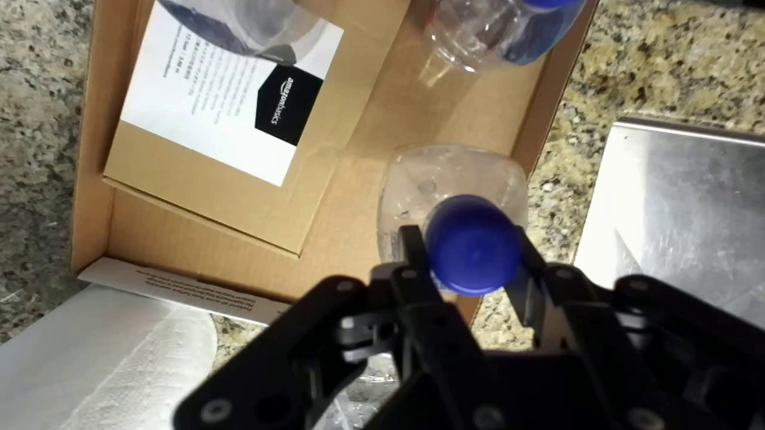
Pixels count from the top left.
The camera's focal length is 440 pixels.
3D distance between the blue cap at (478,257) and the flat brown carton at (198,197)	28.2 cm
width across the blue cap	3.3 cm
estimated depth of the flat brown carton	35.8 cm
